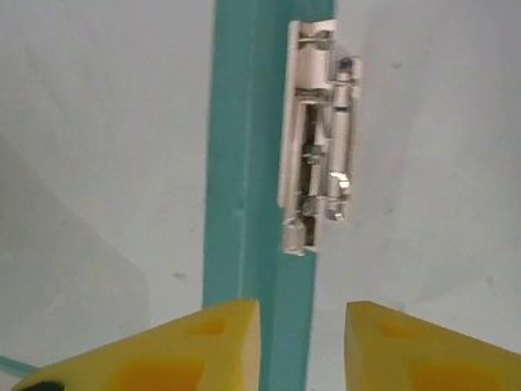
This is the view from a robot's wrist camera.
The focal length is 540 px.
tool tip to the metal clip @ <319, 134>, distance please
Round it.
roughly 14 cm
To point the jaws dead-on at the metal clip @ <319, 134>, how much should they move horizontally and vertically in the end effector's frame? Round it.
right by 1 cm; down by 3 cm
